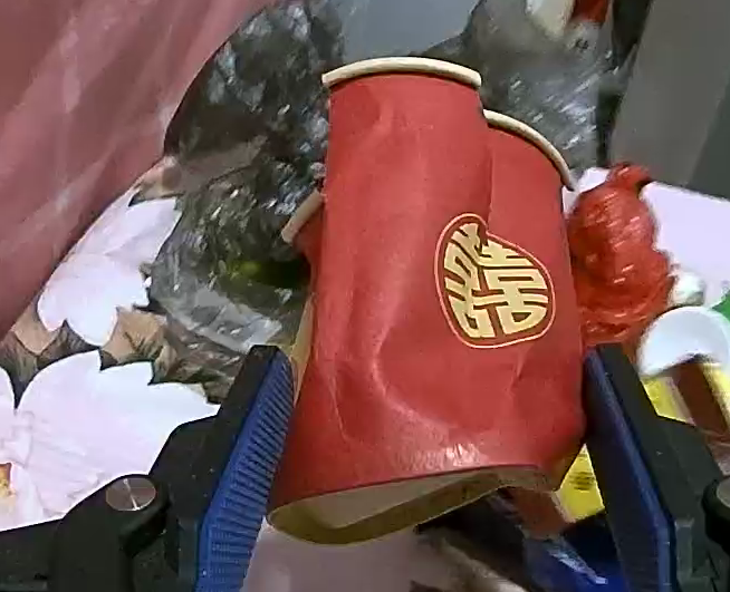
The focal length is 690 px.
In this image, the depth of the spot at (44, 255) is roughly 249 millimeters.
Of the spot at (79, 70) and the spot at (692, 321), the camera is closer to the spot at (692, 321).
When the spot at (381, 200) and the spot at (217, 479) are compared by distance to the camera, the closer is the spot at (217, 479).
